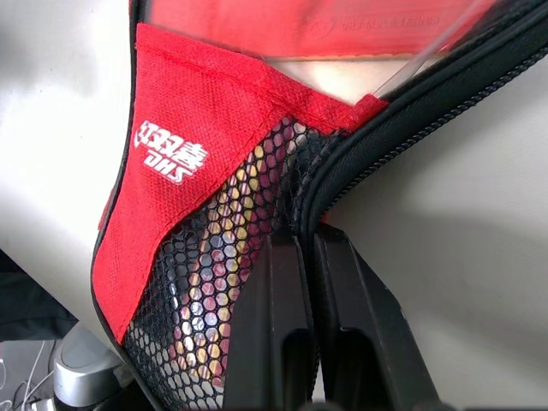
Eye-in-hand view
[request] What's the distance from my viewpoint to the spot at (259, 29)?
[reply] Approximately 124 millimeters.
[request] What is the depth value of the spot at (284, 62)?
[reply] It's about 122 millimeters away.
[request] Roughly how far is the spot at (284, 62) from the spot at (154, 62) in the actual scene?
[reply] That's roughly 51 millimeters.
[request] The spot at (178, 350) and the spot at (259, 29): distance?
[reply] ~116 millimeters
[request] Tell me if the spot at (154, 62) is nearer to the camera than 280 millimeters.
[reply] Yes
